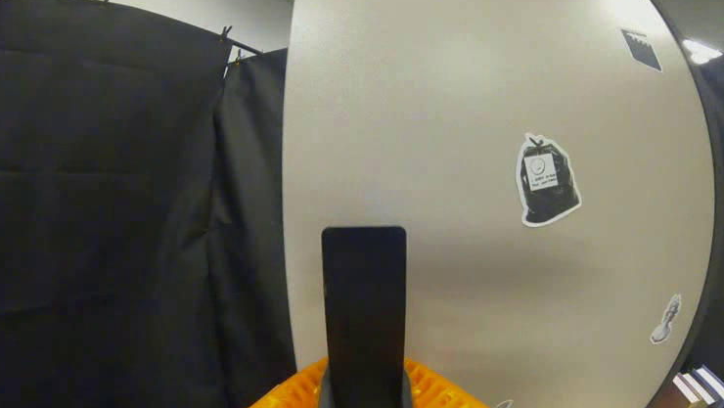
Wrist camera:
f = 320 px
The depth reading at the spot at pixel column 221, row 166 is 44.3 inches.
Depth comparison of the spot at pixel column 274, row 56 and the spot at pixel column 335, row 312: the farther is the spot at pixel column 274, row 56.
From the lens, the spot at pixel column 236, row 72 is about 48.9 inches away.
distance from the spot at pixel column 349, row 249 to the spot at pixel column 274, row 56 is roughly 55.0 inches
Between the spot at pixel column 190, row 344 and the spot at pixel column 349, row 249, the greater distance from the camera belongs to the spot at pixel column 190, row 344.
